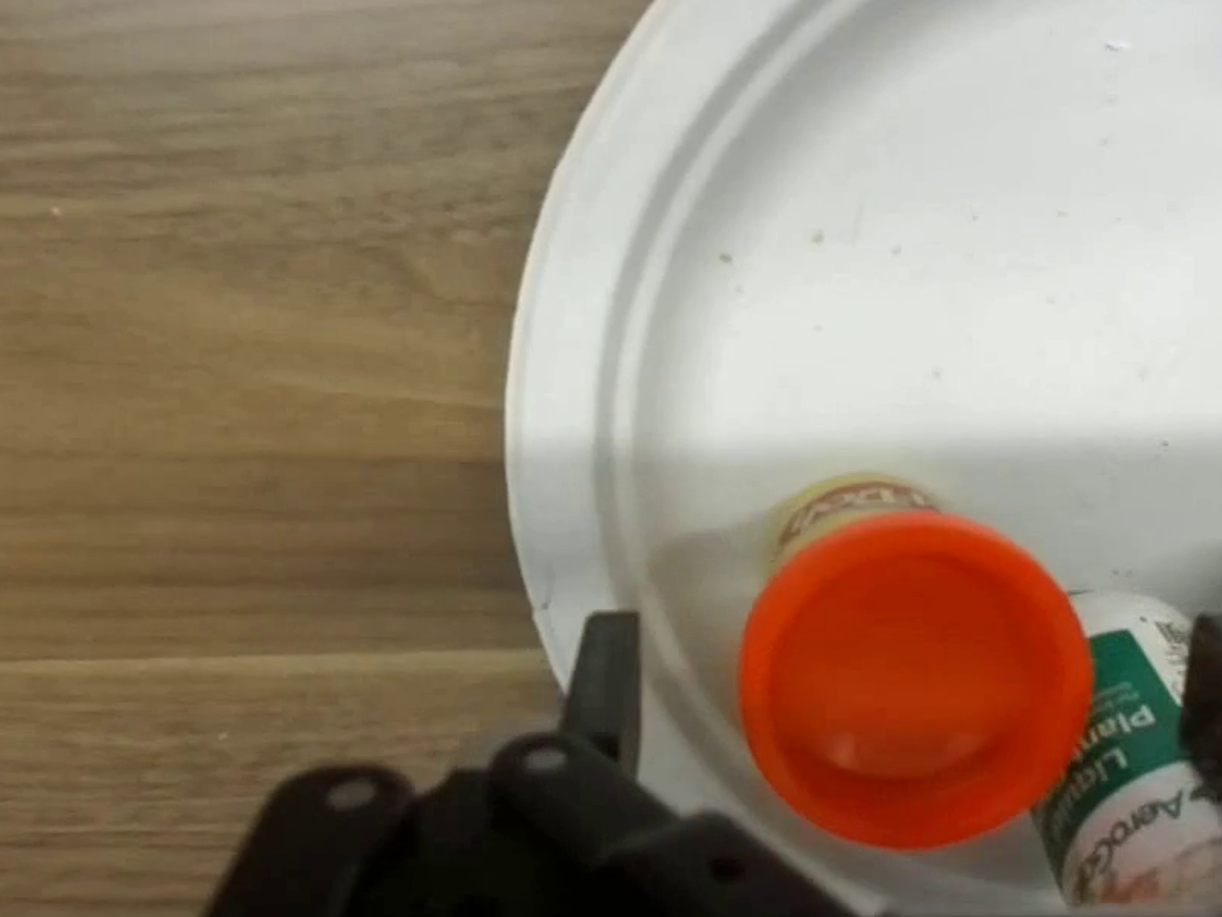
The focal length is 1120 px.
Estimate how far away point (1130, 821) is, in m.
0.153
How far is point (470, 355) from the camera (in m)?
0.201
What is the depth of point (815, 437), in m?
0.205
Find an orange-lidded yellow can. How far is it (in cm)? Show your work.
Position in the image: (910, 685)
Opposite edges: (746, 617), (1083, 731)
Size in pixels = sqrt((1083 - 746)^2 + (731 - 617)^2) = 356 px
Actual size ≈ 5.1 cm
Depth = focal length * actual size / size in pixels = 1120 * 5.1 / 356 = 16.0 cm
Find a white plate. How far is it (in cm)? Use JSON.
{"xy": [1147, 208], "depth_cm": 19.4}
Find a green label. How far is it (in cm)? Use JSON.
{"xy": [1143, 760], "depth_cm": 15.9}
